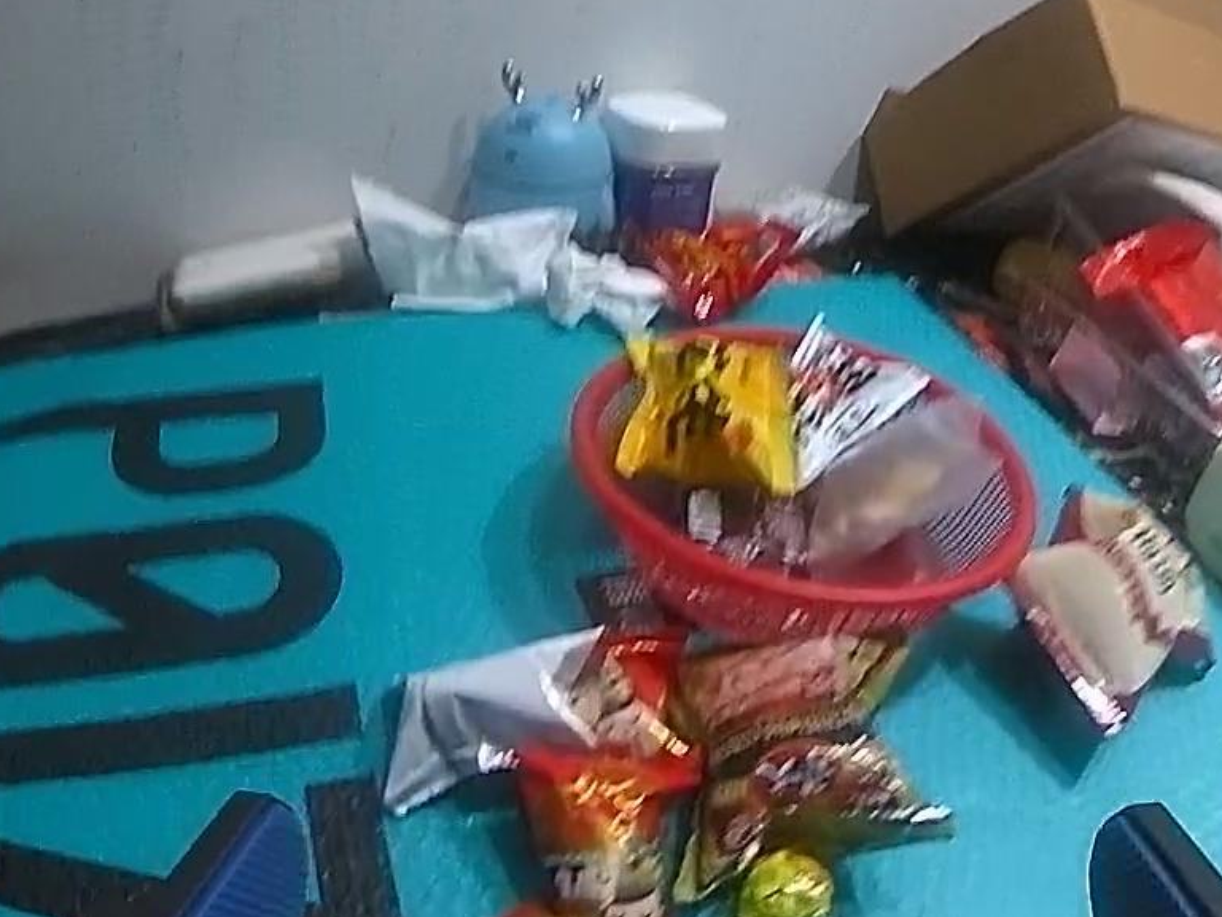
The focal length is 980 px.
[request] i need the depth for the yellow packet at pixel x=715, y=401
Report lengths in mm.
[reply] 365
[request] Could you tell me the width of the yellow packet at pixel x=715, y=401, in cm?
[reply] 6.2
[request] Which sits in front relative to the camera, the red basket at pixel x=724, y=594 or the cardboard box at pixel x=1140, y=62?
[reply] red basket
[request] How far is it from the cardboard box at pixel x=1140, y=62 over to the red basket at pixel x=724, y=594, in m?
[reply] 0.418
